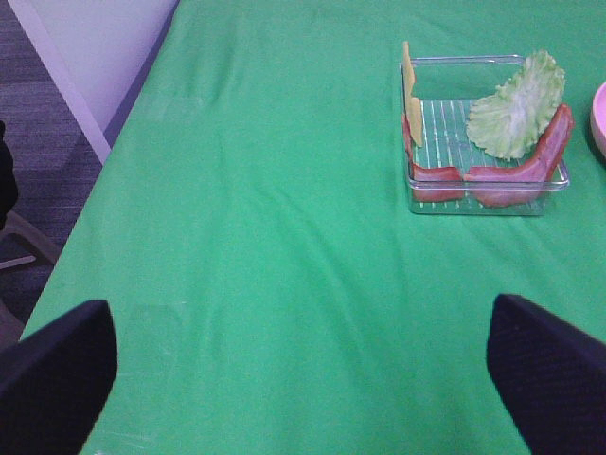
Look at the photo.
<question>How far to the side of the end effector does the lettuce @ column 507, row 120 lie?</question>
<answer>21.7 centimetres right, approximately.</answer>
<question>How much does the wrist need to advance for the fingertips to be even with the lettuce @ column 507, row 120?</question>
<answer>Estimated 37.6 centimetres.</answer>
